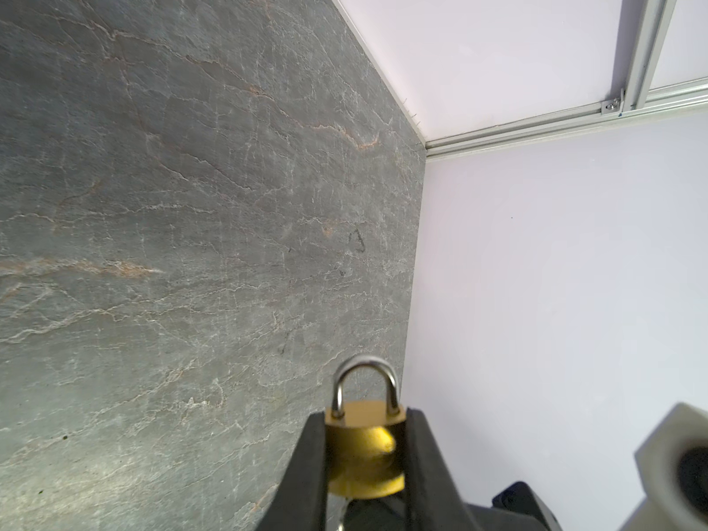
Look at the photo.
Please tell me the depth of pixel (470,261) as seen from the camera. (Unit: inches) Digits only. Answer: 26.1
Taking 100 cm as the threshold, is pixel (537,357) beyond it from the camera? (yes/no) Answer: no
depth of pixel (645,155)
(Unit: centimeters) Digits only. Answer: 53.6
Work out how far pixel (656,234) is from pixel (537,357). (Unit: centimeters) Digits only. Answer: 28.2
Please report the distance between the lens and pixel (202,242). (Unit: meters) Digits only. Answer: 0.281
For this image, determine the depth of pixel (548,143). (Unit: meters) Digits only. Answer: 0.628
